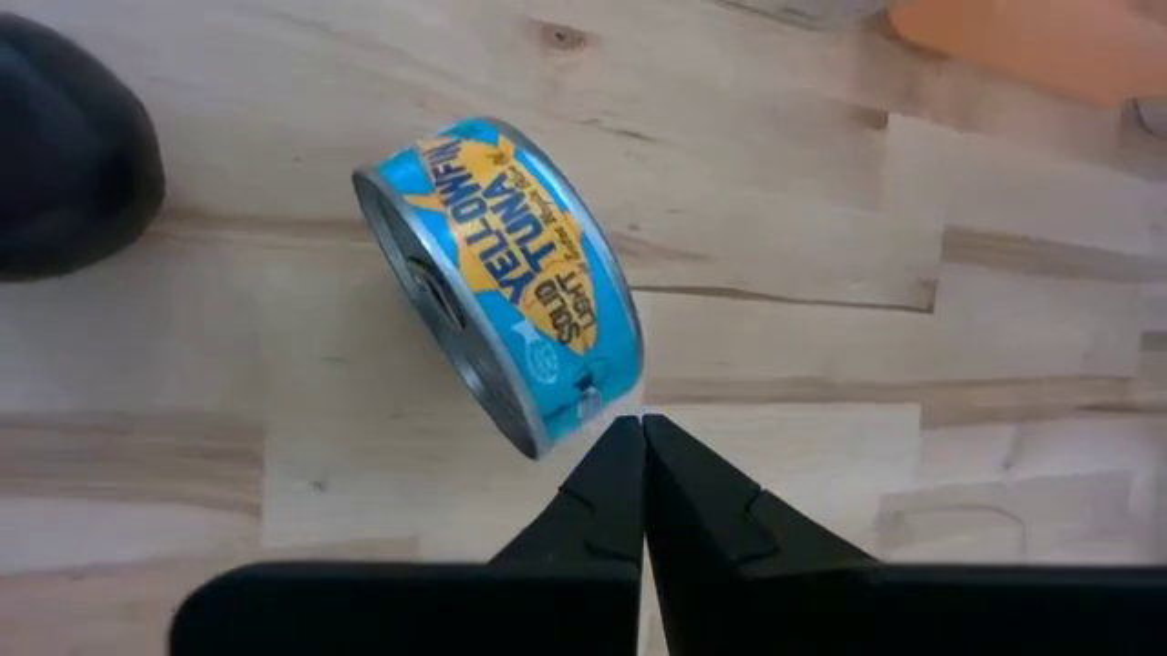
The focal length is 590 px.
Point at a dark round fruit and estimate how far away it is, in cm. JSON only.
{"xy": [82, 183], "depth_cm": 12.3}
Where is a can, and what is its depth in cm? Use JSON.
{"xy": [500, 256], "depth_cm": 11.8}
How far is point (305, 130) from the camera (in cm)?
17.4
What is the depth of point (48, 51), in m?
0.119
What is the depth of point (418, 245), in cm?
12.3
